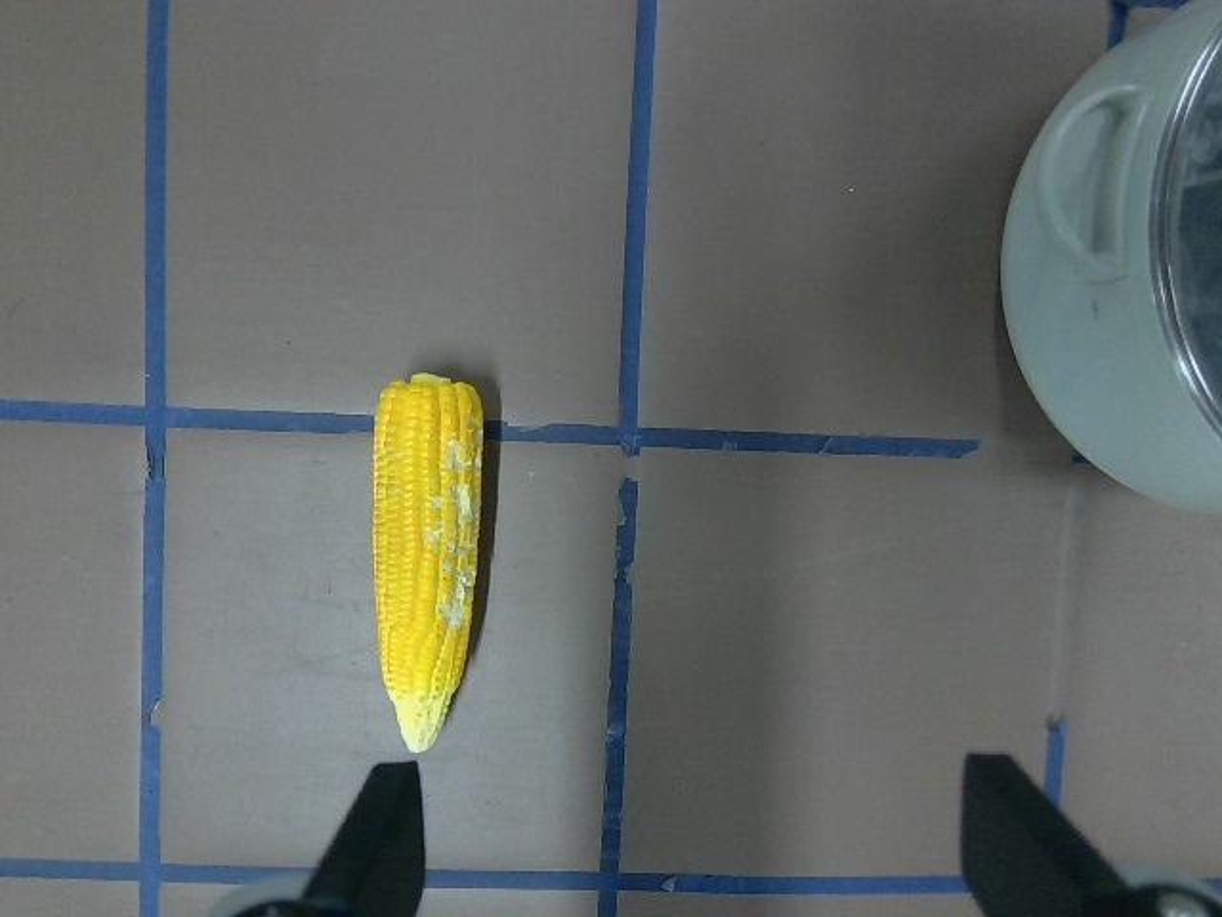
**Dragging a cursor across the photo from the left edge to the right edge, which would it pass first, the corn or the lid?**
The corn.

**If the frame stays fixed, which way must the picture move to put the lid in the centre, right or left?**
Left.

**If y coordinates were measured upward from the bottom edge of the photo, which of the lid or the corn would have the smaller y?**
The corn.

